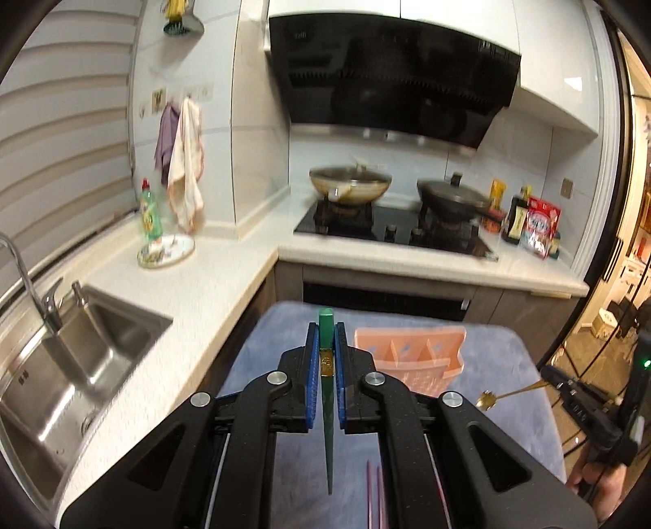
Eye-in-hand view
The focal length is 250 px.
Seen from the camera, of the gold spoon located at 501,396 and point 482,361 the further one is point 482,361.
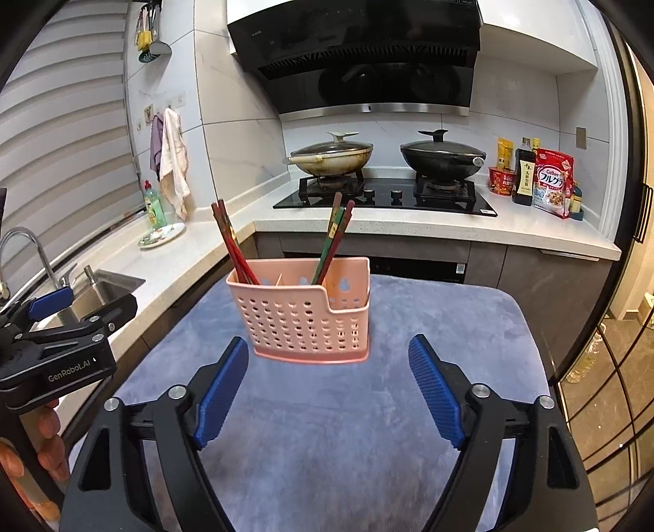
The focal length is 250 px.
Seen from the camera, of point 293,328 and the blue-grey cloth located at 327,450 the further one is point 293,328.
